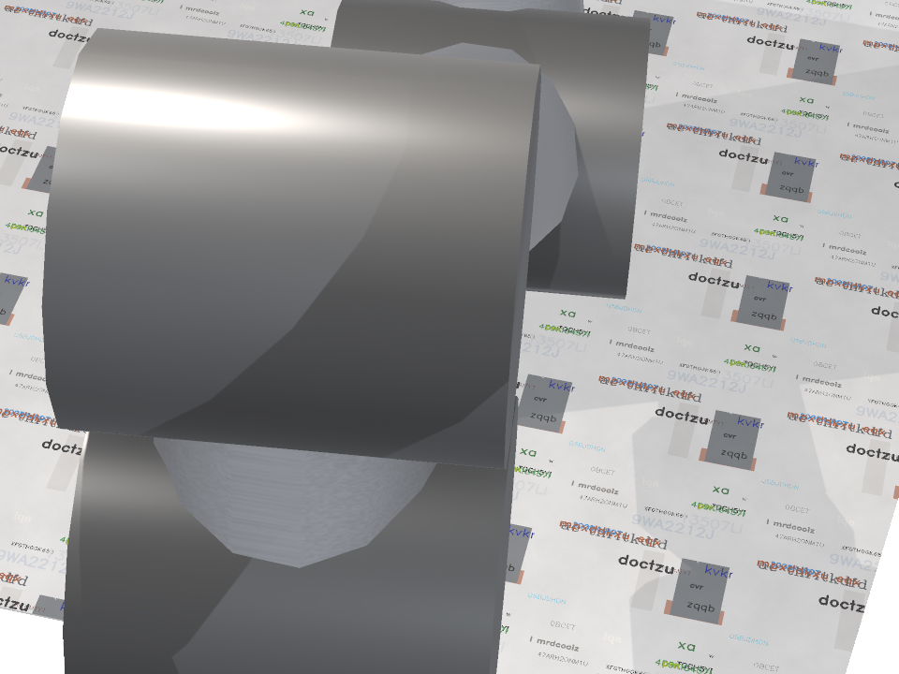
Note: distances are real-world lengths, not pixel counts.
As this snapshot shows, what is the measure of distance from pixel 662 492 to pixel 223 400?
1.434 meters

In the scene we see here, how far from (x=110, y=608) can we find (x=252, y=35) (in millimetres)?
1740

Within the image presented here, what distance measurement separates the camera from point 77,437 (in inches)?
82.04

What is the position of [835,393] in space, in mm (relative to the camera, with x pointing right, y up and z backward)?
(304, -45, -2131)

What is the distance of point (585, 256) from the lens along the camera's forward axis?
94.7cm

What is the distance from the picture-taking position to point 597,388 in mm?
2129

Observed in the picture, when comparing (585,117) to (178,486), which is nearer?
(178,486)

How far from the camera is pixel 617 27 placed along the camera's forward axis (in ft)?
3.145

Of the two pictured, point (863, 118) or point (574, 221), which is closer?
point (574, 221)

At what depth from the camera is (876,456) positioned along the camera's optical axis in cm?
208.9

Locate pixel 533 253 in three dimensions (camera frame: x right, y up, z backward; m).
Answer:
(0.029, 0.029, -0.949)

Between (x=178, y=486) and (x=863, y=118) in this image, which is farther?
(x=863, y=118)

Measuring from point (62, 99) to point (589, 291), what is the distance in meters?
1.437

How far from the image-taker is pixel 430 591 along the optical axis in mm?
690

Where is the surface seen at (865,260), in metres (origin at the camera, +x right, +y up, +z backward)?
(0.343, 0.063, -2.230)

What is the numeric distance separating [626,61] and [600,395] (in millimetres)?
1192

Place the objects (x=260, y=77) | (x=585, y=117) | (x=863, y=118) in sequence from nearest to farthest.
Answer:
1. (x=260, y=77)
2. (x=585, y=117)
3. (x=863, y=118)

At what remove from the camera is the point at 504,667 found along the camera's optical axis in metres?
1.948

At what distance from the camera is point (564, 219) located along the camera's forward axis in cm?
93.9

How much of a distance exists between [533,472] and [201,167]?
1450 mm

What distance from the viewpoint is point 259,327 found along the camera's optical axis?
633 mm

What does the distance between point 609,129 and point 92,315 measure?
0.334 meters

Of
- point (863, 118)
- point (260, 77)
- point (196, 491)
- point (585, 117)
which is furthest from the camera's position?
point (863, 118)
